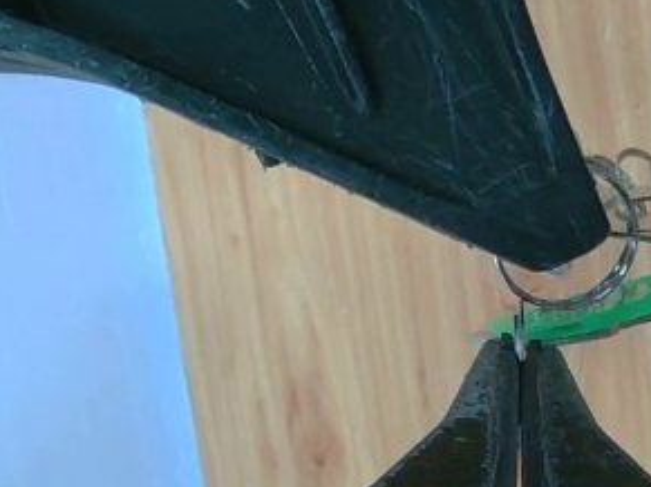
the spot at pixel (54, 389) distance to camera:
0.684 meters
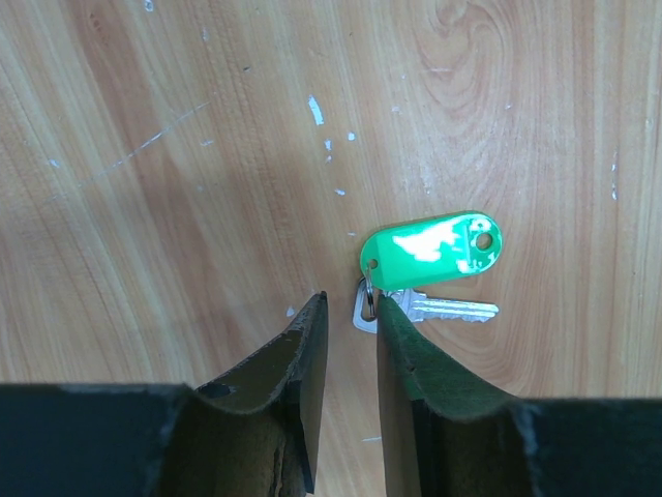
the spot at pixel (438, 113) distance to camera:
0.138 meters
